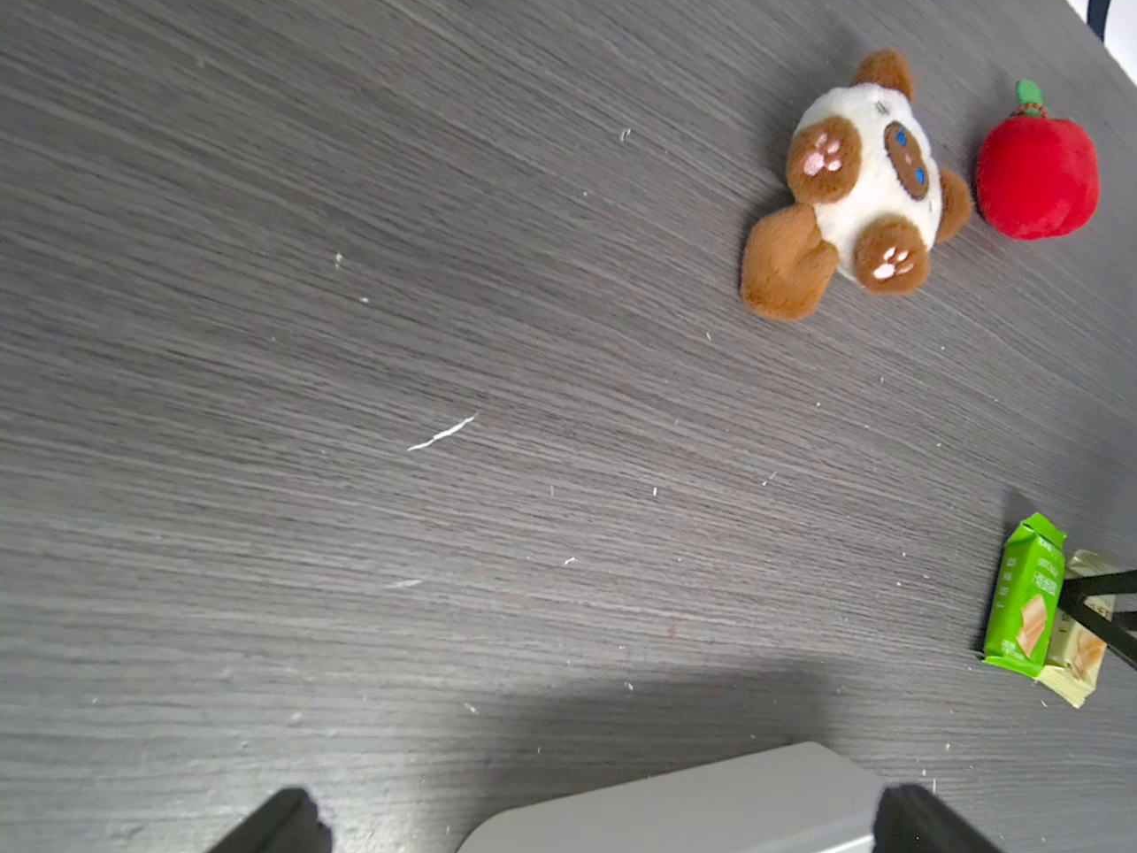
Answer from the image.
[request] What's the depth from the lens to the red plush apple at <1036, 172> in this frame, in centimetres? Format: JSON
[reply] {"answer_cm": 29.7}
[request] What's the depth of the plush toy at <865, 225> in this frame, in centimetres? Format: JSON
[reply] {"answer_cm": 23.7}
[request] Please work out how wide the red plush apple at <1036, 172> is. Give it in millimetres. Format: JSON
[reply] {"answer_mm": 65}
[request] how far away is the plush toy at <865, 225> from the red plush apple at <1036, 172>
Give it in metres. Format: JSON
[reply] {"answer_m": 0.139}
